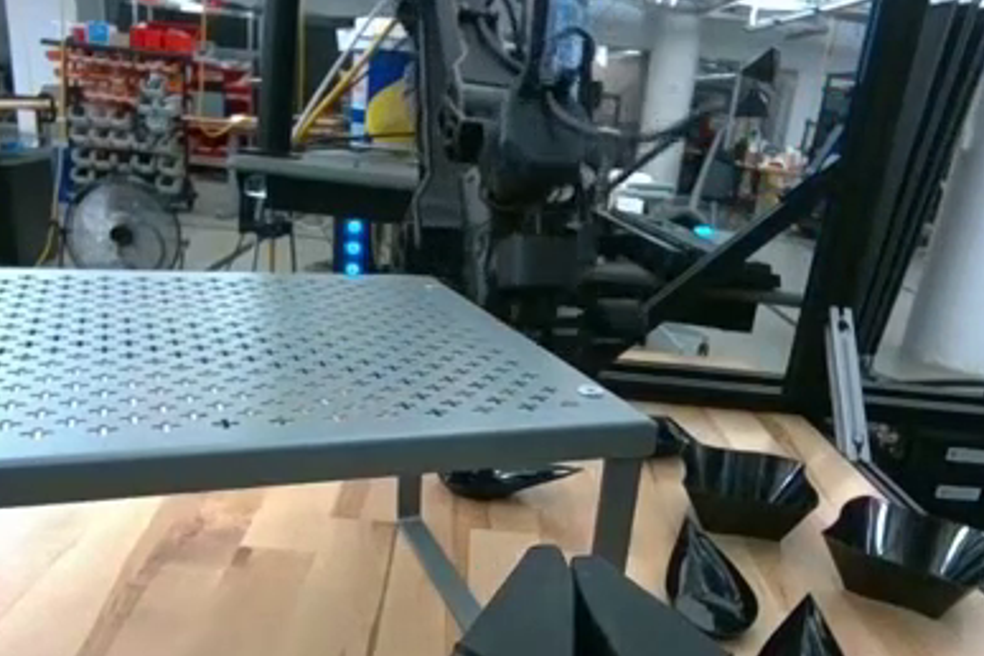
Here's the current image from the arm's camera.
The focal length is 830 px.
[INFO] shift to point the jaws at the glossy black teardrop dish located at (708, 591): right 10.0 centimetres, down 17.2 centimetres
